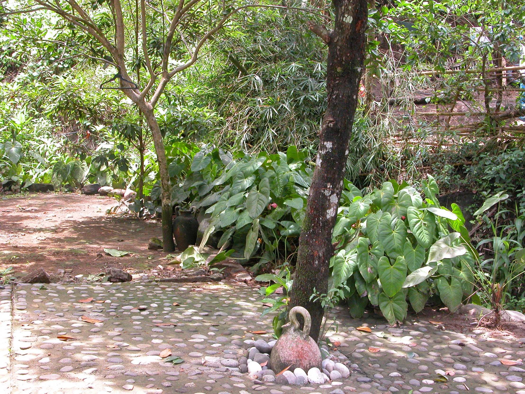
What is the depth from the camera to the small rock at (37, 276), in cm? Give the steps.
Edges: (21, 279), (49, 279)
True span across the line of sight ~ 25.0 cm
Apparent span = 49 - 21 = 28 px
Focal length ~ 470 px
Depth = focal length * true span / apparent span = 470 * 25.0 / 28 = 419.6 cm
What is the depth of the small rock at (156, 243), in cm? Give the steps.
Edges: (148, 243), (163, 243)
True span across the line of sight ~ 18.5 cm
Apparent span = 163 - 148 = 15 px
Depth = focal length * true span / apparent span = 470 * 18.5 / 15 = 579.7 cm
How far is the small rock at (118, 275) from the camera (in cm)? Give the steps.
Edges: (105, 275), (130, 275)
True span across the line of sight ~ 23.7 cm
Apparent span = 130 - 105 = 25 px
Depth = focal length * true span / apparent span = 470 * 23.7 / 25 = 445.6 cm
